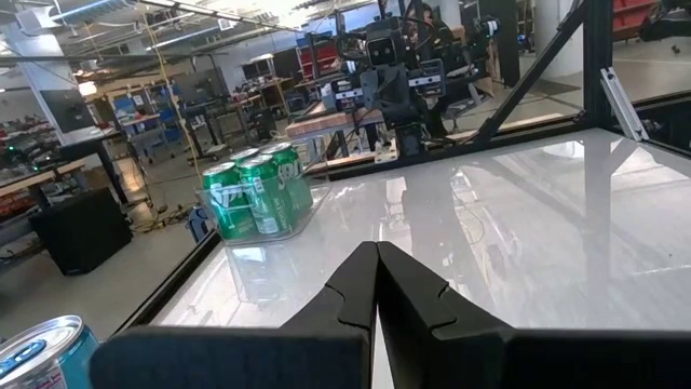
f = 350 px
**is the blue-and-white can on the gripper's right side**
No.

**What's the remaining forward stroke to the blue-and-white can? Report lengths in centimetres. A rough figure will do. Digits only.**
4

